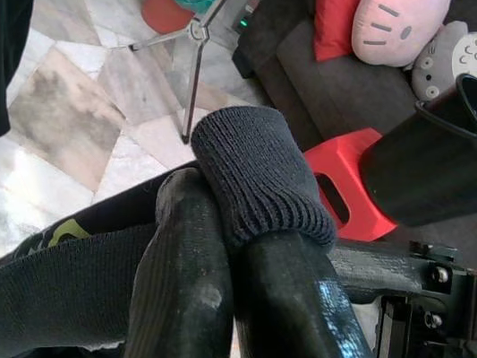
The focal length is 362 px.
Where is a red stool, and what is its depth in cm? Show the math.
Position in the image: (352, 190)
Opposite edges: (339, 135), (380, 237)
Span in the image = sqrt((380 - 339)^2 + (237 - 135)^2) = 110 px
Real span ≈ 28.0 cm
Distance from the camera = focal length * real span / span in the image = 362 * 28.0 / 110 = 92.1 cm
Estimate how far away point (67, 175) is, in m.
0.991
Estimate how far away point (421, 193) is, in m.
0.840
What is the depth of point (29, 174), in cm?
94.3
